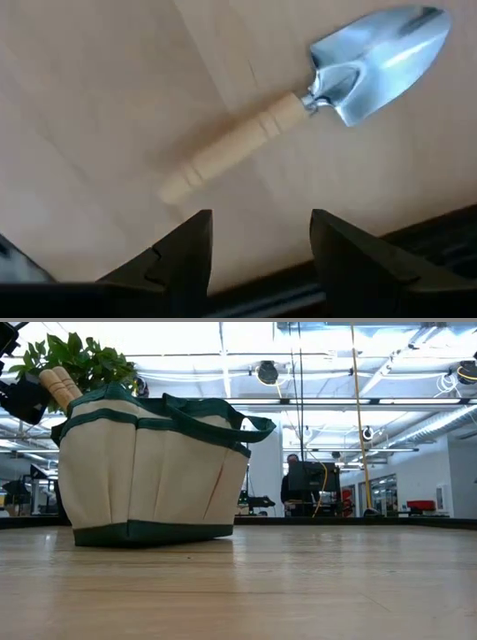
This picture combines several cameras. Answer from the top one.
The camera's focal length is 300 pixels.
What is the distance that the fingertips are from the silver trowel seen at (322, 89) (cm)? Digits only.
9

